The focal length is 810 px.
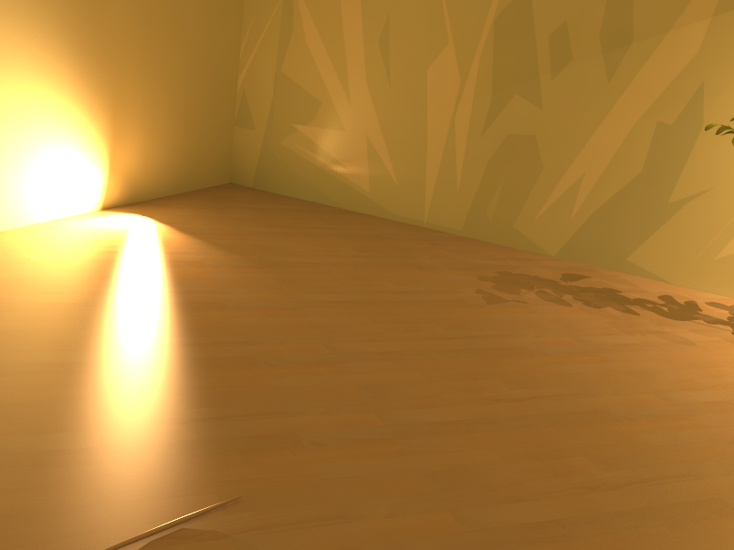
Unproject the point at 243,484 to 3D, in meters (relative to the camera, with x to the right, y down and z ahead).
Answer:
(-0.23, 0.38, 1.49)

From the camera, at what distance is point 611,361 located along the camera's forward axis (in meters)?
2.31

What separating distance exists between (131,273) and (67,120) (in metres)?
0.75

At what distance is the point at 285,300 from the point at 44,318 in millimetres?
679

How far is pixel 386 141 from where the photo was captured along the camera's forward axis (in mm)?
3583

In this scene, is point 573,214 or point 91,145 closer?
point 91,145

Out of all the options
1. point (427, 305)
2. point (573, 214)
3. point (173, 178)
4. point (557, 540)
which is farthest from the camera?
point (173, 178)

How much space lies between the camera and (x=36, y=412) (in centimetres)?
165

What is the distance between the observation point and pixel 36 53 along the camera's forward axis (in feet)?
8.94

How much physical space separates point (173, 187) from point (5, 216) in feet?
2.96

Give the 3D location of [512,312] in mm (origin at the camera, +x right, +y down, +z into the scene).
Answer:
(475, 122, 2623)

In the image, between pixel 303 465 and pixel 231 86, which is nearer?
pixel 303 465

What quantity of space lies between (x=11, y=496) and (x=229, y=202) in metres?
2.30

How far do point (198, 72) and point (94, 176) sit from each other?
2.39 feet

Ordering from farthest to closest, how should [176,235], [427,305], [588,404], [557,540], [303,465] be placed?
1. [176,235]
2. [427,305]
3. [588,404]
4. [303,465]
5. [557,540]

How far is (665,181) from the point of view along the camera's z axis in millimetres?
3130

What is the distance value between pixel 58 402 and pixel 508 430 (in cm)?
97

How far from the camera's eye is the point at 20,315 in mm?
2114

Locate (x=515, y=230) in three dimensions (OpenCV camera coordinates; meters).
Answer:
(0.63, -0.19, 3.43)

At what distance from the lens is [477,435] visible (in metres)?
1.78

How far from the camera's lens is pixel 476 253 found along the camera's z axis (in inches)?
129

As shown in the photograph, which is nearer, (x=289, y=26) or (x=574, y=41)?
(x=574, y=41)

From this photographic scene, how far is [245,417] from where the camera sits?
1738 millimetres
